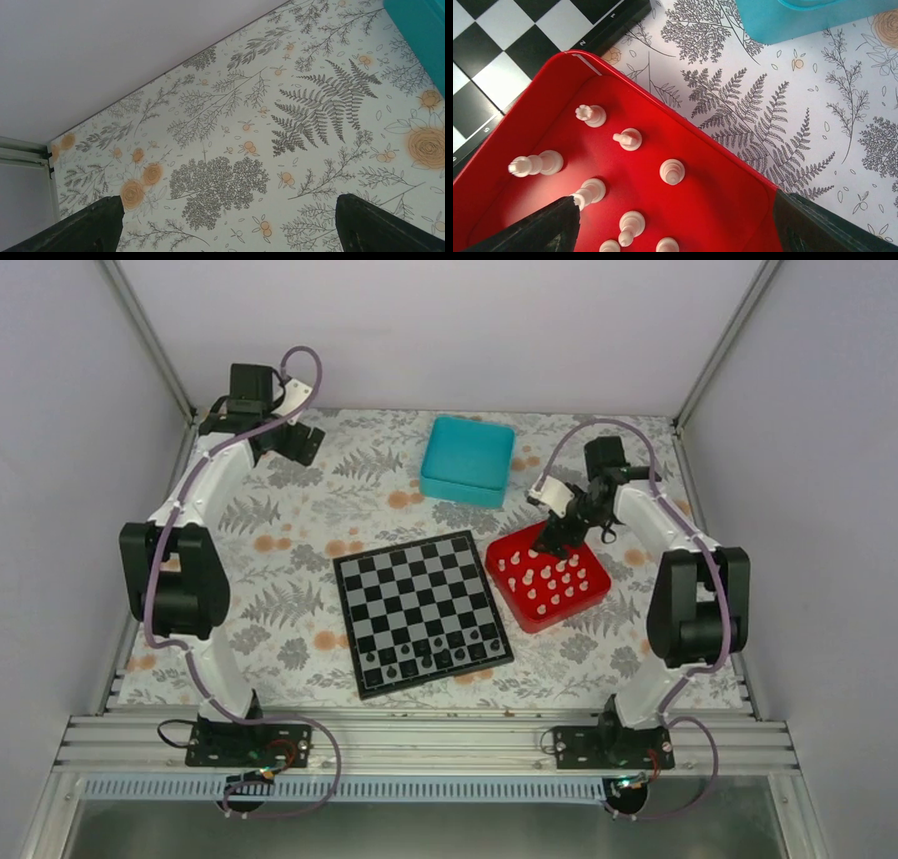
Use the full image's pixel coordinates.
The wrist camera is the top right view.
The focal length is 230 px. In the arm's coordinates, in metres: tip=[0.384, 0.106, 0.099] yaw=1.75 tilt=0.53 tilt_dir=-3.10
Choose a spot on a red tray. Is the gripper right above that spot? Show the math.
Red tray: at (532, 120)
Spot straight below the gripper: (674, 180)
Error right in the picture ~ -0.098 m
Error up in the picture ~ 0.044 m
Picture right, in the arm's axes = (cos(yaw), sin(yaw)) = (cos(1.75), sin(1.75)) = (-0.178, 0.984)
Picture up, in the arm's axes = (-sin(yaw), cos(yaw)) = (-0.984, -0.178)
Move = error right * picture right + error up * picture up = -0.098 * (-0.178, 0.984) + 0.044 * (-0.984, -0.178) = (-0.026, -0.104) m
Goal = tip + move = (0.384, 0.106) + (-0.026, -0.104) = (0.358, 0.002) m
Distance to move = sqrt((-0.026)**2 + (-0.104)**2) = 0.107 m
Lined up (within 0.02 m)? 0.107 >= 0.02, so no
